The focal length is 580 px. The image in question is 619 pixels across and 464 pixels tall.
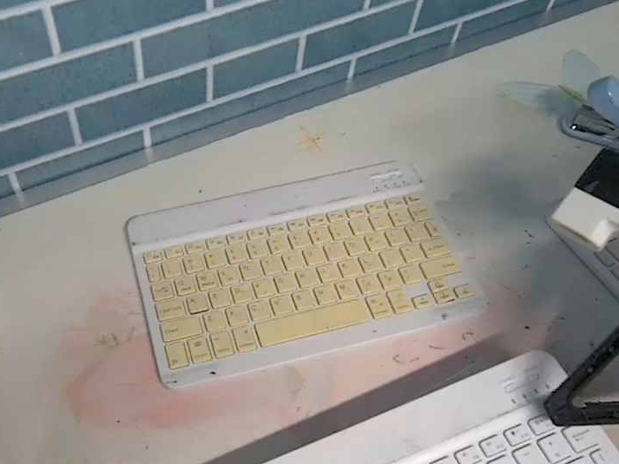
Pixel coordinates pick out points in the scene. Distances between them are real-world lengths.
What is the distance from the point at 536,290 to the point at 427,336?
0.316 ft

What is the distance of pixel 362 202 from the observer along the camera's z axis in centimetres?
50.0

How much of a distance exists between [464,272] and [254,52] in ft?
0.828

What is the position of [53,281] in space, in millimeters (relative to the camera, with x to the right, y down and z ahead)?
(-198, 36, 420)

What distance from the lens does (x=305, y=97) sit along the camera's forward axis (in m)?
0.596

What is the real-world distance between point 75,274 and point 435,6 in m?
0.422

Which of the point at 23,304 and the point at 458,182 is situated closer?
the point at 23,304

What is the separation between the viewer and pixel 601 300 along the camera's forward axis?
0.476 metres

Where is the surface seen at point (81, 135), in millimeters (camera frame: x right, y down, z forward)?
(-198, -76, 489)

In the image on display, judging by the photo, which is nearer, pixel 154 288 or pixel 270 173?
pixel 154 288

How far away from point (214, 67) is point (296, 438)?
1.011 ft

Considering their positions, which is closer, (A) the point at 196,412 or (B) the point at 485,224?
(A) the point at 196,412

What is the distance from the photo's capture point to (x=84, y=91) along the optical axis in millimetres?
467

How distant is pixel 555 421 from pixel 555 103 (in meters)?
0.325

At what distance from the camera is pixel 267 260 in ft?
1.480

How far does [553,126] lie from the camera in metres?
0.588

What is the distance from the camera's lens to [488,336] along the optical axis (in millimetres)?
442

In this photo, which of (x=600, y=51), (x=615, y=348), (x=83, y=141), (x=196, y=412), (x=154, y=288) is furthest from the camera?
(x=600, y=51)

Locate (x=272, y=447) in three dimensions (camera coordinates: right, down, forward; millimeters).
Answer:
(-25, 133, 368)

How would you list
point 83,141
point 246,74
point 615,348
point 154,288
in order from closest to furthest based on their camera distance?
1. point 615,348
2. point 154,288
3. point 83,141
4. point 246,74

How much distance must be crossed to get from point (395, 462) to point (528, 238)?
0.220m

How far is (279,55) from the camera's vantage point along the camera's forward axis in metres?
0.555

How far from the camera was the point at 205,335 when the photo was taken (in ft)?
1.332
